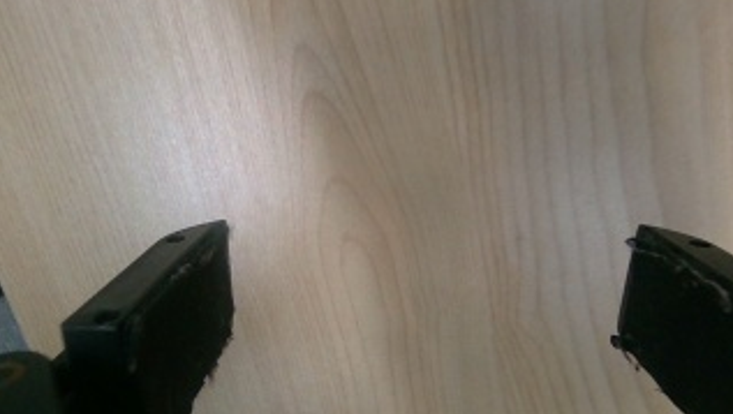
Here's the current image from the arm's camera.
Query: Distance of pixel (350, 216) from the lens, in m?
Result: 0.179 meters
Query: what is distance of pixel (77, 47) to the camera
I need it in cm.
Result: 16.5 centimeters
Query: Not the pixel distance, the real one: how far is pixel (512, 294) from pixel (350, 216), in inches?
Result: 2.7 inches
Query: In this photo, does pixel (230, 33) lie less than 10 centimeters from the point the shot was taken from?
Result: No
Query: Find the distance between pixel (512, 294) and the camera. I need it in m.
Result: 0.187 meters
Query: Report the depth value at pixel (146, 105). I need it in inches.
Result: 6.7 inches
